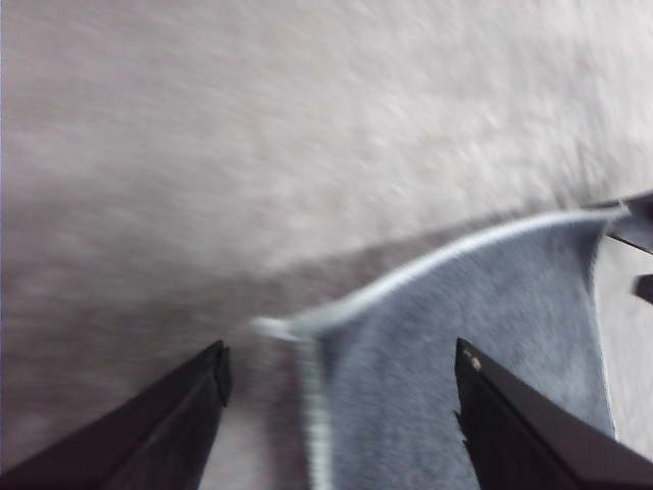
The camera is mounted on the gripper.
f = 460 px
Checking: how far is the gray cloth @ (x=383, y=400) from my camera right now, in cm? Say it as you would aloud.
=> Seventeen centimetres.
